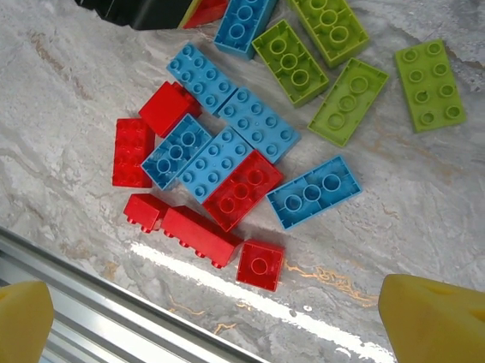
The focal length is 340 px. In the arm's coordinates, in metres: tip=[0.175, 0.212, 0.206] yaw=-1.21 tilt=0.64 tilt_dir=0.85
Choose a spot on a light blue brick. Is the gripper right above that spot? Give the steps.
Light blue brick: at (329, 184)
Where the gripper would land: (293, 234)
Offset right in the picture ~ 0.030 m
Offset up in the picture ~ 0.039 m
Picture right, in the arm's axes = (cos(yaw), sin(yaw)) = (cos(-1.21), sin(-1.21)) = (0.353, -0.936)
Picture up, in the arm's axes = (-sin(yaw), cos(yaw)) = (0.936, 0.353)
Move = offset right * picture right + offset up * picture up = 0.030 * (0.353, -0.936) + 0.039 * (0.936, 0.353) = (0.047, -0.014) m
Goal = tip + move = (0.175, 0.212) + (0.047, -0.014) = (0.222, 0.198) m
Distance to move = sqrt(0.047**2 + (-0.014)**2) = 0.049 m
Lined up (within 0.02 m)? 0.049 >= 0.02, so no
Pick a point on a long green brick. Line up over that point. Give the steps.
Long green brick: at (360, 83)
Where the gripper would land: (293, 234)
Offset right in the picture ~ 0.058 m
Offset up in the picture ~ 0.116 m
Picture right, in the arm's axes = (cos(yaw), sin(yaw)) = (cos(-1.21), sin(-1.21)) = (0.353, -0.936)
Picture up, in the arm's axes = (-sin(yaw), cos(yaw)) = (0.936, 0.353)
Move = offset right * picture right + offset up * picture up = 0.058 * (0.353, -0.936) + 0.116 * (0.936, 0.353) = (0.129, -0.013) m
Goal = tip + move = (0.175, 0.212) + (0.129, -0.013) = (0.304, 0.199) m
Distance to move = sqrt(0.129**2 + (-0.013)**2) = 0.130 m
Lined up to begin with (within 0.02 m)? 0.130 >= 0.02, so no
